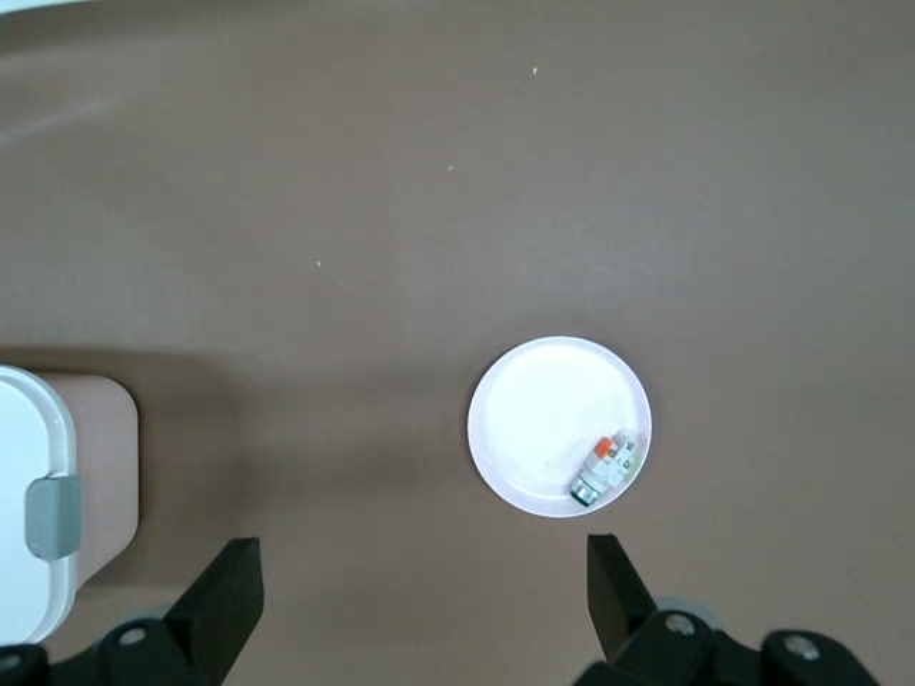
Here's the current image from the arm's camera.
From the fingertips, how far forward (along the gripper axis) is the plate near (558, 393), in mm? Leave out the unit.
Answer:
406
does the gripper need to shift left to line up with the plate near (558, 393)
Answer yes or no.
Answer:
No.
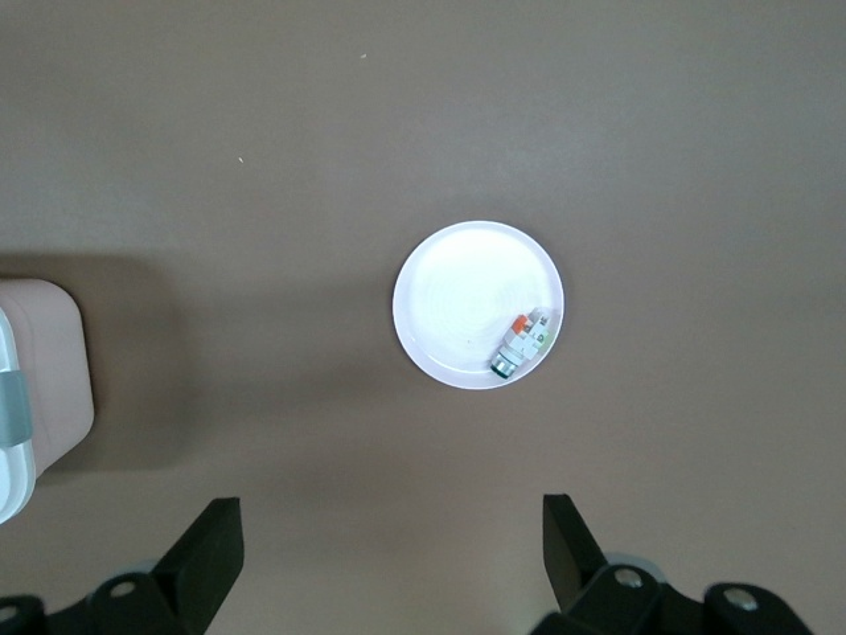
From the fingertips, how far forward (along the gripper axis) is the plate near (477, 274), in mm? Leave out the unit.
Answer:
408
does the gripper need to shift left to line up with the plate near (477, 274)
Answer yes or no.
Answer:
No.
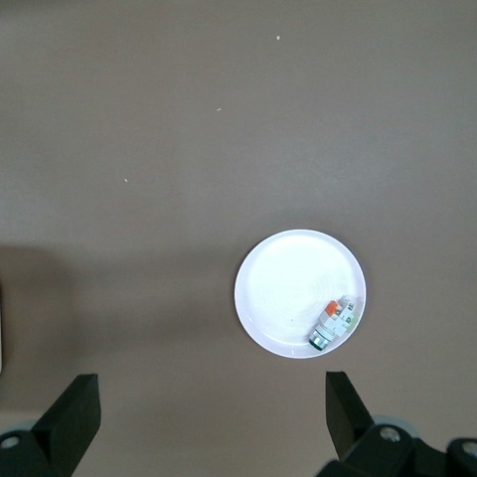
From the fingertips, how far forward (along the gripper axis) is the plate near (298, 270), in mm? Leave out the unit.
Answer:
390
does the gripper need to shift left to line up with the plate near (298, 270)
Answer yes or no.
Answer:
No.
